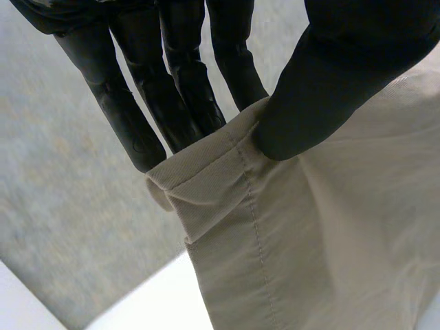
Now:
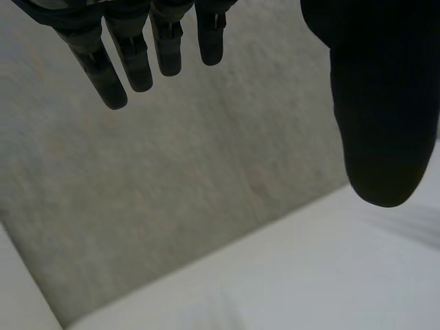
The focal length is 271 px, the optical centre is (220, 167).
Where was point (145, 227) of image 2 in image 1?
[133, 231]
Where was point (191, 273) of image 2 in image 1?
[182, 261]
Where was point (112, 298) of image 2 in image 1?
[115, 299]
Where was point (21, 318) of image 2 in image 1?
out of view
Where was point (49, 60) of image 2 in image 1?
[10, 92]
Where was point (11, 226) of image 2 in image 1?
[4, 255]
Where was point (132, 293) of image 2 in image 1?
[132, 290]
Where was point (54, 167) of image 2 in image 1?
[36, 192]
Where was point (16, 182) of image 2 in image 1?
[1, 213]
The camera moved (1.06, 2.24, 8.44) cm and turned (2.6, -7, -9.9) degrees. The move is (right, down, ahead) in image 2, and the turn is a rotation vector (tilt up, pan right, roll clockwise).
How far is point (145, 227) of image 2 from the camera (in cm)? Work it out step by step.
In image 1: (133, 231)
Lens distortion: small
Corrected for the turn = (133, 231) rotated by (-2.6, 7, 9.9) degrees = (157, 229)
Shift in x = 157 − 145 = 12 px
Pixels from centre = 157 − 220 = -63 px
Depth = (focal length × move right − pixels from centre × move ahead) / shift = (271 × 1.06 − (-63) × 8.44) / 12 = (287.26 − (-531.72)) / 12 = 818.98 / 12 = 68.2 cm
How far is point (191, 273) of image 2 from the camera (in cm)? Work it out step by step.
In image 1: (182, 261)
Lens distortion: small
Corrected for the turn = (182, 261) rotated by (-2.6, 7, 9.9) degrees = (198, 268)
Shift in x = 198 − 191 = 7 px, too small to triangulate
Depth ≈ 67.6 cm
